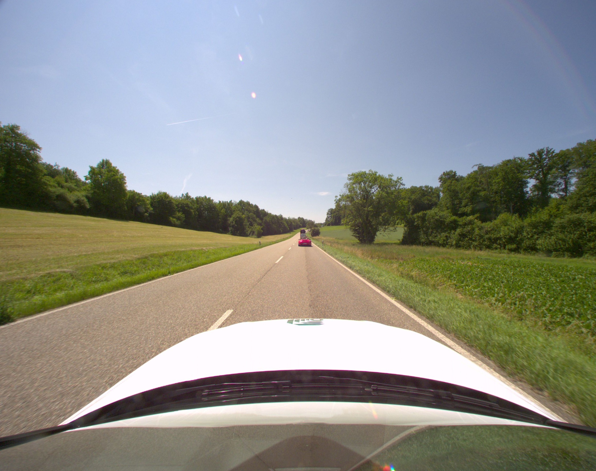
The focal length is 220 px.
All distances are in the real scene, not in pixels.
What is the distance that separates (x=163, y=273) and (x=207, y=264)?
11.2 feet

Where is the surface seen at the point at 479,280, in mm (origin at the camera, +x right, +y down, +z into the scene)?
(10397, 2675, 13095)

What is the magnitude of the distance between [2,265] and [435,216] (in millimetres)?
59308

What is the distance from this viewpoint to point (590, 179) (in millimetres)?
72975

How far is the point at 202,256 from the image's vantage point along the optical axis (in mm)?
16185

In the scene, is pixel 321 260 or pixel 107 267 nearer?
pixel 107 267

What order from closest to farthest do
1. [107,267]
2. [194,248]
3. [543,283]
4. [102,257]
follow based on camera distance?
1. [107,267]
2. [102,257]
3. [543,283]
4. [194,248]

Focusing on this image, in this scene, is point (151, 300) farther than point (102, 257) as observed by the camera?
No

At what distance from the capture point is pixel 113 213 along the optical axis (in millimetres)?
68349

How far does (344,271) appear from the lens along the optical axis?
31.0 feet

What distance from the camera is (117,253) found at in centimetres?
1115

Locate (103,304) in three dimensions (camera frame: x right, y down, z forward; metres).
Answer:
(-4.42, 1.55, 4.97)

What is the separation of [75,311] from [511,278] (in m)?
19.6

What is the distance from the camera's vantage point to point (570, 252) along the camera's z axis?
32480mm

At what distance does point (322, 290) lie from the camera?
6169 mm

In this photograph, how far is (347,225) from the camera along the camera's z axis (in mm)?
59893

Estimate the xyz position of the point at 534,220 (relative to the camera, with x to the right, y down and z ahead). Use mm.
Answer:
(38117, -2237, 36575)

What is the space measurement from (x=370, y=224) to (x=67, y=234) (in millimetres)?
56048

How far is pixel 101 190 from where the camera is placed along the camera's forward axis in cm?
6145

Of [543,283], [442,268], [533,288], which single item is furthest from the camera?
[442,268]

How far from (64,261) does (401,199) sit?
56519mm

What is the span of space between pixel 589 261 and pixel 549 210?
32.6 feet

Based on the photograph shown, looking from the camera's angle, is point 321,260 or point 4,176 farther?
point 4,176
